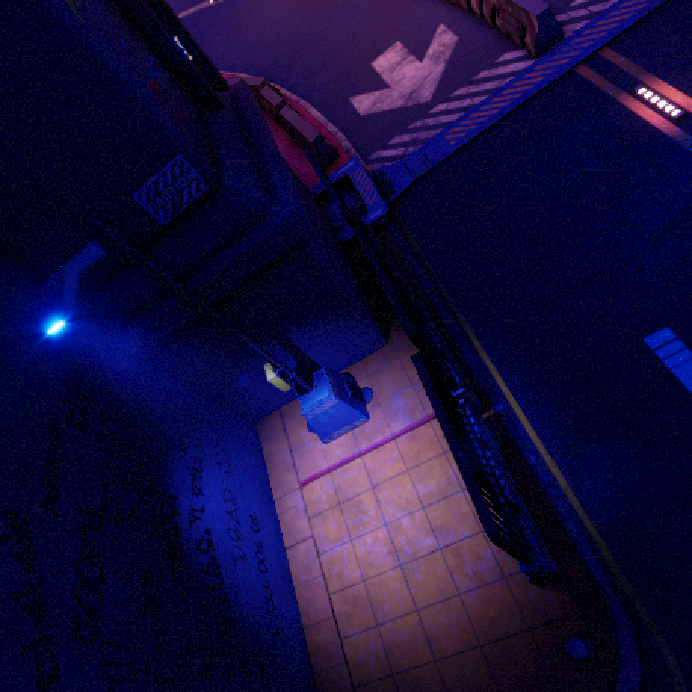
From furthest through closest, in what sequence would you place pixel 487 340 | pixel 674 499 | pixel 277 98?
1. pixel 277 98
2. pixel 487 340
3. pixel 674 499

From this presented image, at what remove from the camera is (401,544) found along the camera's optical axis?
7796 mm

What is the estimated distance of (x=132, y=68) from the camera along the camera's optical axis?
6094 millimetres

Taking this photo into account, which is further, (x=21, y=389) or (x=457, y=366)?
(x=457, y=366)

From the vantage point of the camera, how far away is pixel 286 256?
297 inches

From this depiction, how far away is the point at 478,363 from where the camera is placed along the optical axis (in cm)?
877

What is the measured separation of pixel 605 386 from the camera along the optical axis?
783 centimetres

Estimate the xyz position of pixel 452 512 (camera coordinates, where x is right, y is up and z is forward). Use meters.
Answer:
(1.66, -2.69, 7.69)

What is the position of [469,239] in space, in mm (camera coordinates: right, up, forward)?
(2428, 2099, 10448)

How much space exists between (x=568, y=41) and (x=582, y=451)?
9.11 metres

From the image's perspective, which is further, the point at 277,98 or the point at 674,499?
the point at 277,98

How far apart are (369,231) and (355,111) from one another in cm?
585

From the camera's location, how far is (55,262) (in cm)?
682

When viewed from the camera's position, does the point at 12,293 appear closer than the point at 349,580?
Yes

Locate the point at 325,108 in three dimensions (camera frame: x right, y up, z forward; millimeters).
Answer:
(-734, 7128, 15521)

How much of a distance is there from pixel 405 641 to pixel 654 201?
823 cm

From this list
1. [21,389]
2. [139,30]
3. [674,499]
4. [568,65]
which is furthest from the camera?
[568,65]

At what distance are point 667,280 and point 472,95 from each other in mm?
6780

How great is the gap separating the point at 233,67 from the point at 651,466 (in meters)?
20.6

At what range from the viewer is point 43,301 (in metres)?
4.15

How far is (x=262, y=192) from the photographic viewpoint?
7.07 metres

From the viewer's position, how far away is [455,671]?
21.6 feet

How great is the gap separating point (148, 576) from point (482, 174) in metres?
10.0
